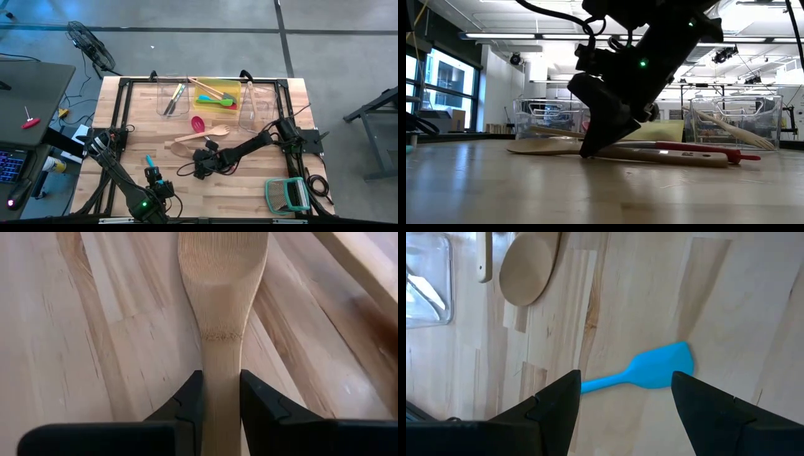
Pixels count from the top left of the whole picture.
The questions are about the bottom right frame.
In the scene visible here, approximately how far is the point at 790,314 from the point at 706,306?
0.062 meters

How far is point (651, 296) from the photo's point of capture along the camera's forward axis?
201 millimetres

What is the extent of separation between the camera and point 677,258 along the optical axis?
18.7cm

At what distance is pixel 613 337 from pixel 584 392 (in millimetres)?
75

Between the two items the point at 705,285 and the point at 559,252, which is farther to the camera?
the point at 559,252

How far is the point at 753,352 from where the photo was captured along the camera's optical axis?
6.79 inches

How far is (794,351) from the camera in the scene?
0.530 feet

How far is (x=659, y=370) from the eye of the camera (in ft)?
0.662

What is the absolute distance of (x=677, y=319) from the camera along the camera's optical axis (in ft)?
0.635

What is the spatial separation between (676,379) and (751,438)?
0.145 ft

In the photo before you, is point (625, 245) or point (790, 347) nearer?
point (790, 347)

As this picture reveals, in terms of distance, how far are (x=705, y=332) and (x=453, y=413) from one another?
17.18 inches

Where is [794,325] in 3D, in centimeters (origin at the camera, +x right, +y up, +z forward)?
(15.0, 1.6, 16.0)

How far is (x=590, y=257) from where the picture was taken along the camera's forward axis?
0.727 feet

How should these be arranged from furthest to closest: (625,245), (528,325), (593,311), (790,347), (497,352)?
(497,352), (528,325), (593,311), (625,245), (790,347)

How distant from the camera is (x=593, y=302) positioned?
8.93 inches

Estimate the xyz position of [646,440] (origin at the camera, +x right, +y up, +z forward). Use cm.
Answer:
(4.4, -10.5, 22.2)
